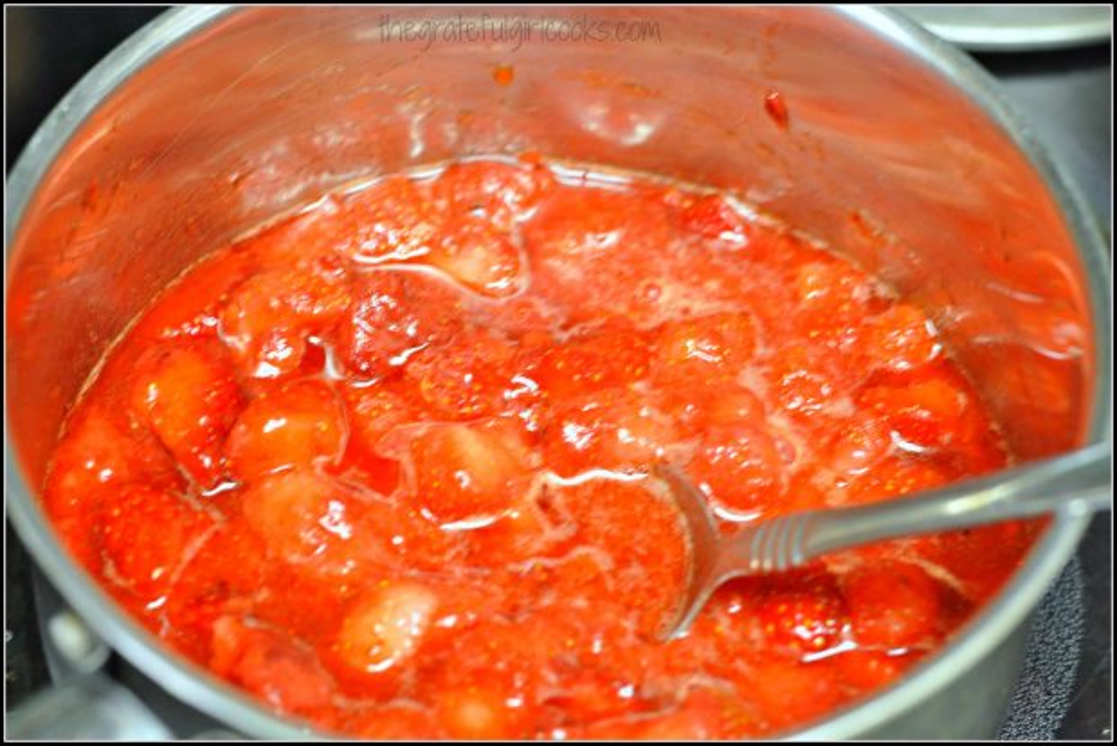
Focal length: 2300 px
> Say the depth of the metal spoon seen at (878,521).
16.2 in
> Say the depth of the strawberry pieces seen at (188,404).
18.7 in
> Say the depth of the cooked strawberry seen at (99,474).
18.3 in
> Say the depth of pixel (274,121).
20.1 in
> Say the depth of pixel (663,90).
20.5 in
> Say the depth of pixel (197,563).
17.7 in
